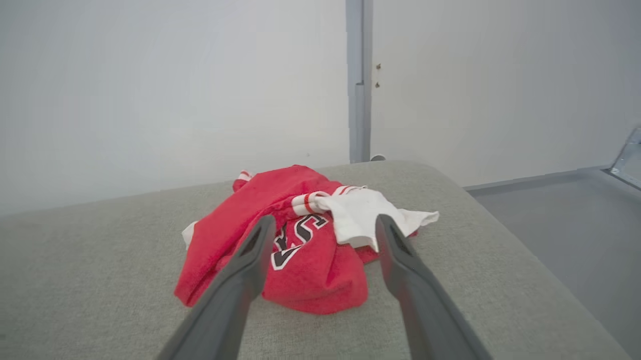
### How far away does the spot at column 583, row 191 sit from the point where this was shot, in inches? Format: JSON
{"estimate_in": 35.4}

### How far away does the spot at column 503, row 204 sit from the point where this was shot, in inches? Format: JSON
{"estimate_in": 34.6}

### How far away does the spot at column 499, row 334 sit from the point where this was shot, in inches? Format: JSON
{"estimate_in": 7.4}

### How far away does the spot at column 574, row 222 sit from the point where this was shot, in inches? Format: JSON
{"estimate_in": 30.7}

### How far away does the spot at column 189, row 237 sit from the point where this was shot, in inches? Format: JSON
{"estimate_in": 8.7}

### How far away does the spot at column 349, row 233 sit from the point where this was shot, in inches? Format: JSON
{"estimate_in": 7.8}

